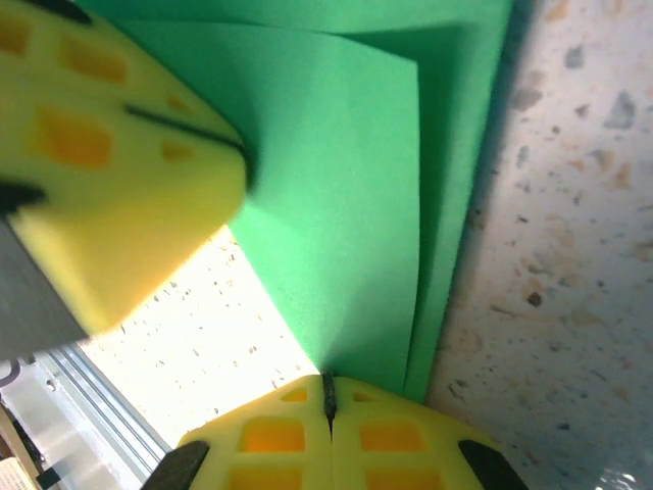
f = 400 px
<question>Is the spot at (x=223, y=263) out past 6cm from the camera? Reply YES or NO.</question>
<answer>YES</answer>
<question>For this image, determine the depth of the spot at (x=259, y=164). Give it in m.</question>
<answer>0.077m</answer>
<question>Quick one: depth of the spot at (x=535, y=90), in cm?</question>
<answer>4.7cm</answer>
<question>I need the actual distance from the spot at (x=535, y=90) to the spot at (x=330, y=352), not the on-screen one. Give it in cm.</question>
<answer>6.4cm</answer>
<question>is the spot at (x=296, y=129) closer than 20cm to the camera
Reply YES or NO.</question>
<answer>YES</answer>
